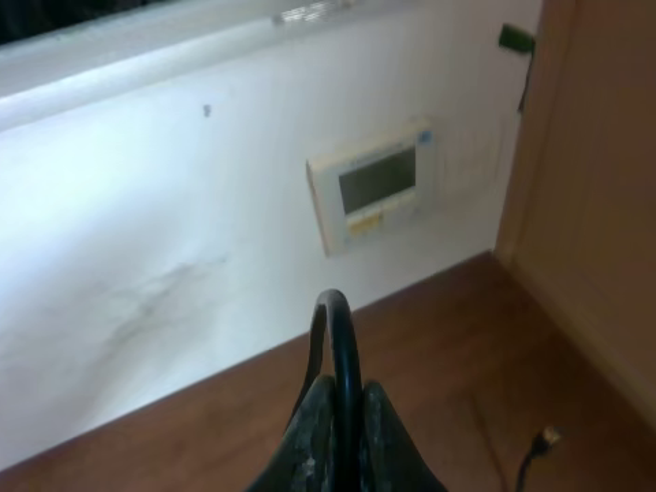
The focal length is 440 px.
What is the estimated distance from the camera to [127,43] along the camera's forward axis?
0.973ft

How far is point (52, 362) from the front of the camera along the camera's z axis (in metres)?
0.439

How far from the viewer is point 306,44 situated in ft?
1.071

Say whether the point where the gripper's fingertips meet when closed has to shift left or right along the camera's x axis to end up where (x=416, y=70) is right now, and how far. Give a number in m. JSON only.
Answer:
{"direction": "right", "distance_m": 0.071}

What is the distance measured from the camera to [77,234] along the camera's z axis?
0.357 m

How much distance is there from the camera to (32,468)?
0.518 m

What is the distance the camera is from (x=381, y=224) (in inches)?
18.91

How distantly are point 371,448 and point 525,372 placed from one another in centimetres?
50.6

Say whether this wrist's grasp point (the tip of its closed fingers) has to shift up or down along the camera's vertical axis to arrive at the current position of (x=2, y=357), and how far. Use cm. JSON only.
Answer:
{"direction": "down", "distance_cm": 6.5}

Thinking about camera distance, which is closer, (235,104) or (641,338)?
(235,104)

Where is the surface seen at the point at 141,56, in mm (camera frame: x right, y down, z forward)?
(-121, -124, 295)

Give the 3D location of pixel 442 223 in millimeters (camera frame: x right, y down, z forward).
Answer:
(140, -28, 535)

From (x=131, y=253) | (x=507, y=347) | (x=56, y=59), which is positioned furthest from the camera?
(x=507, y=347)

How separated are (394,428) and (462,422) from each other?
46.0cm

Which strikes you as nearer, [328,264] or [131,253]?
[131,253]

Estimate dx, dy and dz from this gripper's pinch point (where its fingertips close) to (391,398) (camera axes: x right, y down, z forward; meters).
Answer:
(0.068, 0.141, 0.413)

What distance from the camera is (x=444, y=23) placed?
356 millimetres

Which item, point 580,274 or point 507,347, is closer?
point 580,274

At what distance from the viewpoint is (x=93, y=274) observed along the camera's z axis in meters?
0.389

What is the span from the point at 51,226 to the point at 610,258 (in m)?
0.506

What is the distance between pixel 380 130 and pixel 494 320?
0.979 ft

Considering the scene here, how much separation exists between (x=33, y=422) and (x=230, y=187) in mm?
346

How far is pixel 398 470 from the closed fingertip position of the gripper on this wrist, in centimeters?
3.7

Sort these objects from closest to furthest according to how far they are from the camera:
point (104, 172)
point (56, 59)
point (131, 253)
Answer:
point (56, 59) → point (104, 172) → point (131, 253)

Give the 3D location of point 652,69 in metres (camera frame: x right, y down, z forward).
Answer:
(0.252, -0.137, 0.326)

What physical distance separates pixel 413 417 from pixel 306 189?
0.918 ft

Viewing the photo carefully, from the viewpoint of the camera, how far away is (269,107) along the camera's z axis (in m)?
0.347
